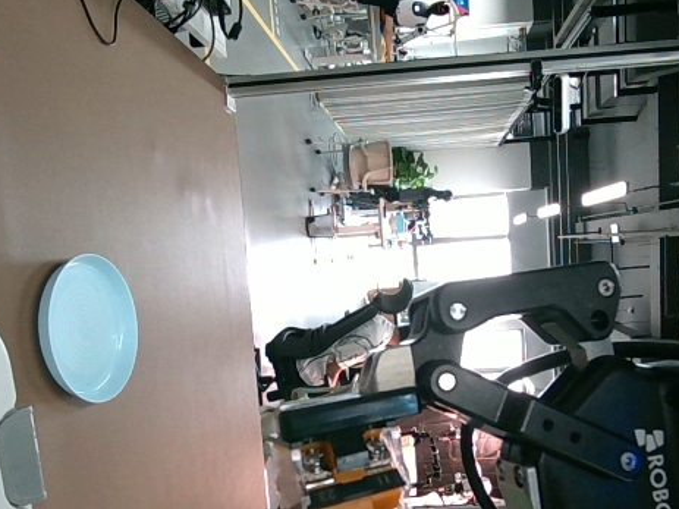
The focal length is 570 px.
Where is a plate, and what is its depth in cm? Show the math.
Position in the image: (88, 324)
Edge pixels: (87, 254), (87, 401)
Apparent size = 401 - 254 = 147 px
Actual size ~ 18.3 cm
Depth = focal length * actual size / apparent size = 570 * 18.3 / 147 = 71.0 cm
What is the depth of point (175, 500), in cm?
93.9
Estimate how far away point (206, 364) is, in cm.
110.9
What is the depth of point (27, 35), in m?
0.64
